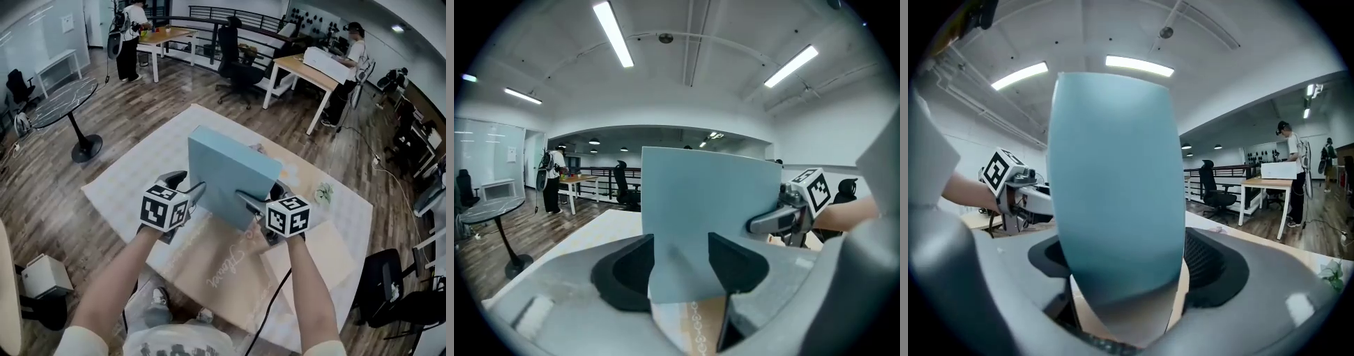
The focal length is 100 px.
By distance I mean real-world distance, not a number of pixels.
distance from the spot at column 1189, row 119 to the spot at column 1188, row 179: 174 cm
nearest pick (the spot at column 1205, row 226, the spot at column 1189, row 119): The spot at column 1205, row 226
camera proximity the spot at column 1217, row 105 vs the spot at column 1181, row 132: The spot at column 1217, row 105
